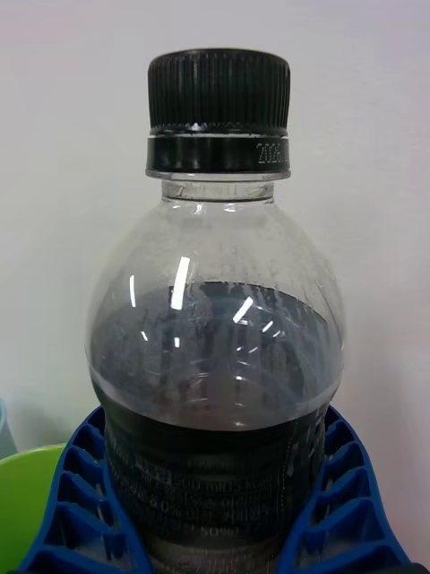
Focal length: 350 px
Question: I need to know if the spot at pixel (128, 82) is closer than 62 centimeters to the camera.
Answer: yes

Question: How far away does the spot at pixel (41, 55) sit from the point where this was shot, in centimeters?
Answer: It's about 26.6 centimeters away.

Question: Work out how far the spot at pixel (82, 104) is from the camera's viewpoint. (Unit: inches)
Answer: It's 10.5 inches away.

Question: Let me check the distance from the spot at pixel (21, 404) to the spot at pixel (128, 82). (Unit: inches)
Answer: 14.3 inches

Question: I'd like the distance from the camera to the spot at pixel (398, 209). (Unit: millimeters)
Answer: Looks like 242 millimeters.

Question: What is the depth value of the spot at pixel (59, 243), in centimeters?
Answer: Roughly 31.0 centimeters.

